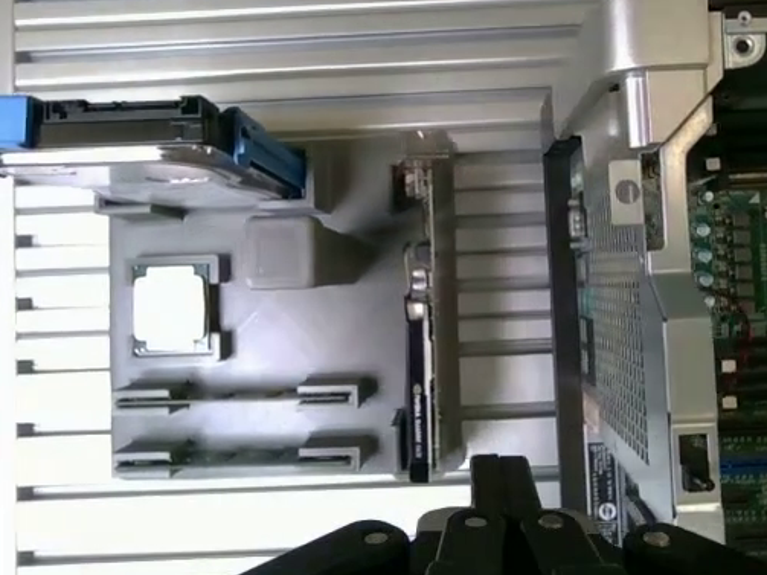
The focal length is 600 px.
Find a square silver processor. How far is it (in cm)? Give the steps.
Position in the image: (173, 299)
Opposite edges: (176, 258), (176, 354)
Span in pixels = 354 − 258 = 96 px
Real span ≈ 5.8 cm
Distance from the camera = focal length × real span / span in pixels = 600 × 5.8 / 96 = 36.2 cm
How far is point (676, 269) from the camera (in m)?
0.222
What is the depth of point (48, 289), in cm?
38.3
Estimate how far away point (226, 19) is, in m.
0.391
